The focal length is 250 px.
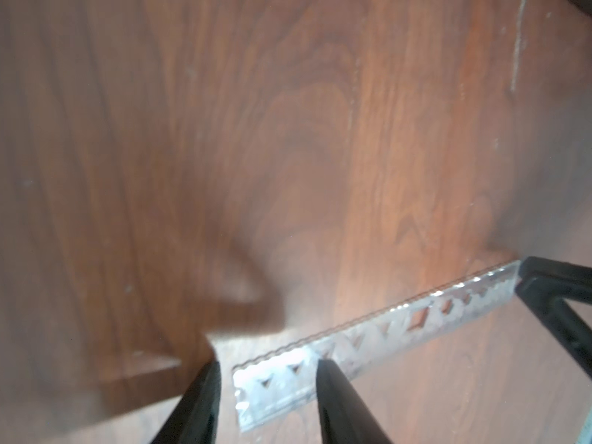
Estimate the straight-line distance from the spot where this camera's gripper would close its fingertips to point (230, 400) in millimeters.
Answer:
27

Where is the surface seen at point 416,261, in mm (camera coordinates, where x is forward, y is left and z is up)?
(142, -64, -20)

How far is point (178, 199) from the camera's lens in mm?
76

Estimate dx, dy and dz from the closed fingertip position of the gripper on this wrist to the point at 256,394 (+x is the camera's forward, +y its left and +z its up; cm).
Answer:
(1.2, 0.8, -1.9)

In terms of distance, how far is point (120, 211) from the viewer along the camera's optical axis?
0.069 metres

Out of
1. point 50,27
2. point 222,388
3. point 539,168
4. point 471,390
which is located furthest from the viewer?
point 471,390

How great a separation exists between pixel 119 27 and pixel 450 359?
0.241 meters

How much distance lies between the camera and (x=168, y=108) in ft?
0.228

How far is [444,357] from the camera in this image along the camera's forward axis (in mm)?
182

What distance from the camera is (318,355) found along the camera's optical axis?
11.9 cm

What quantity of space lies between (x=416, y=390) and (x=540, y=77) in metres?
0.193

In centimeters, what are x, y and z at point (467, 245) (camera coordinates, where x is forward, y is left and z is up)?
(16.1, -10.3, -1.4)

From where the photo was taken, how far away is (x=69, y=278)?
65mm

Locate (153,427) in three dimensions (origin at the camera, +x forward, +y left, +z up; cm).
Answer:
(8.8, 5.4, -7.3)

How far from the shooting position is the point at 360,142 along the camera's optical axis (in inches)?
4.18

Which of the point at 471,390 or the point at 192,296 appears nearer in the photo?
the point at 192,296

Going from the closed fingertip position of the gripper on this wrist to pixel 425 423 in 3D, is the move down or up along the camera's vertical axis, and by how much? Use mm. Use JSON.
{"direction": "down", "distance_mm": 88}

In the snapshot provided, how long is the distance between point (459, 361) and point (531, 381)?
6.49 inches

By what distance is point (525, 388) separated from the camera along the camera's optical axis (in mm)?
280

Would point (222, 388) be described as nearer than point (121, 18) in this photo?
No

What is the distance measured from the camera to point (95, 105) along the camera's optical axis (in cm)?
6.1

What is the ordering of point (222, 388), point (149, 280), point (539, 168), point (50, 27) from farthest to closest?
point (539, 168) > point (222, 388) > point (149, 280) > point (50, 27)

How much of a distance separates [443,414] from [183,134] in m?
0.257

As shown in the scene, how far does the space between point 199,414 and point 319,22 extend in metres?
0.120

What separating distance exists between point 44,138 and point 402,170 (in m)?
0.129

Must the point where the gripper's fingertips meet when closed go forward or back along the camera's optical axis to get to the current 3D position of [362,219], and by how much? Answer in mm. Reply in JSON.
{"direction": "forward", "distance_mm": 21}
